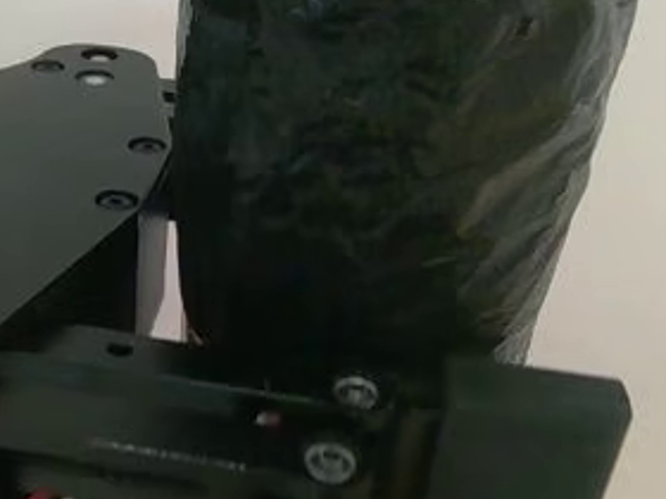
<question>the depth at the spot at pixel (431, 333)? Report lengths in centimeters. Number only.</question>
<answer>10.8</answer>
<question>What's the camera's distance to the spot at pixel (346, 84)? Report lengths in centimeters. Number only.</question>
<answer>9.1</answer>
<question>camera to the spot at pixel (167, 457) distance pls
Report lengths in centimeters. Number only.</question>
<answer>9.1</answer>
<question>How far does the spot at pixel (393, 67) lie from the point of view of this shot? Report lengths in centimeters. Number only.</question>
<answer>8.9</answer>
<question>Depth to the spot at pixel (479, 274), please. Report lengths in centimeters. Number only.</question>
<answer>10.5</answer>
<question>Compute the depth of the spot at pixel (379, 383) in camera coordinates. Report lengths in centimeters. Number only.</question>
<answer>10.1</answer>
<question>Estimate how far from the lens the spot at pixel (436, 103) is. Report lengths in centimeters. Number only.</question>
<answer>9.1</answer>
